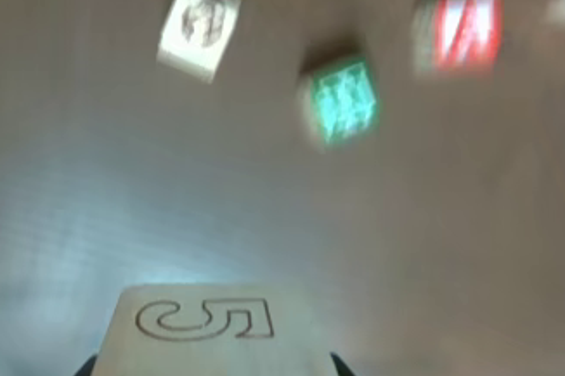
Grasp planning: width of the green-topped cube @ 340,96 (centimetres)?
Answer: ~3.4 cm
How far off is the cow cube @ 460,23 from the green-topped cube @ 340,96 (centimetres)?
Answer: ~6.6 cm
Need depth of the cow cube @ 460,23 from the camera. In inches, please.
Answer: ~10.5 in
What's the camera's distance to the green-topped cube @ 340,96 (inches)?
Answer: ~10.8 in
